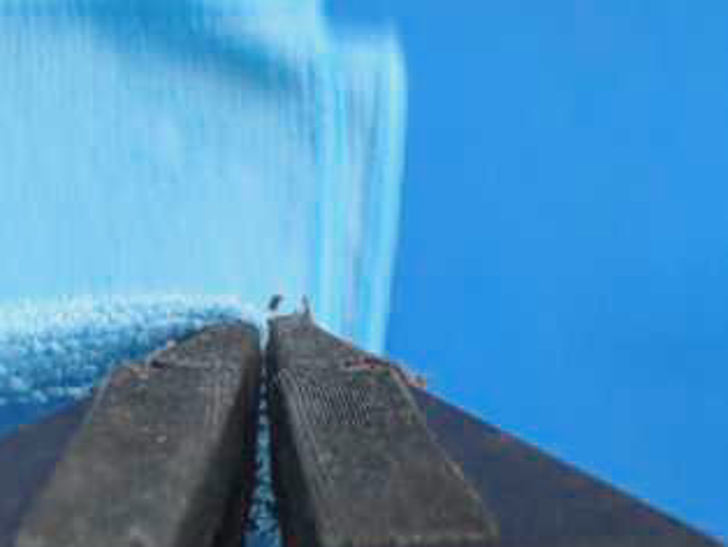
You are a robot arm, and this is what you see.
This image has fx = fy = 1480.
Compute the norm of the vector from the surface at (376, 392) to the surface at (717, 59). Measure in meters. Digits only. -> 0.13
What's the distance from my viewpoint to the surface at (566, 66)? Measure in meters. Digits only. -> 0.23
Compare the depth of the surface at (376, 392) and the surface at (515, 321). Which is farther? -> surface at (515, 321)
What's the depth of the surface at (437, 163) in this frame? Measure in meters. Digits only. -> 0.22
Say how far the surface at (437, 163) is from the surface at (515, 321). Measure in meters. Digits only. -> 0.03
